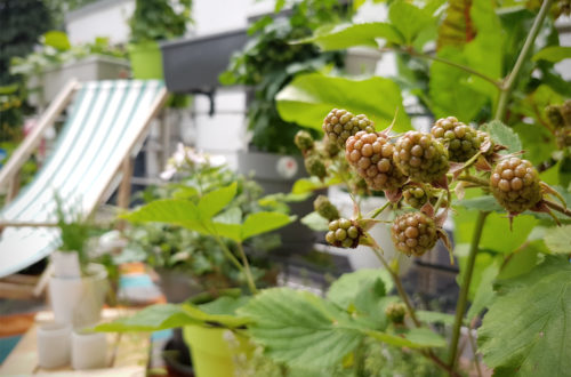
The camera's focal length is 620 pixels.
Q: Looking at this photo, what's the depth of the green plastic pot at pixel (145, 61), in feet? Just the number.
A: 7.3
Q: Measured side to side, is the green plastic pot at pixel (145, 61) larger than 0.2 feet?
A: Yes
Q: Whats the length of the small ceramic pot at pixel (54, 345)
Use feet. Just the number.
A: 0.3
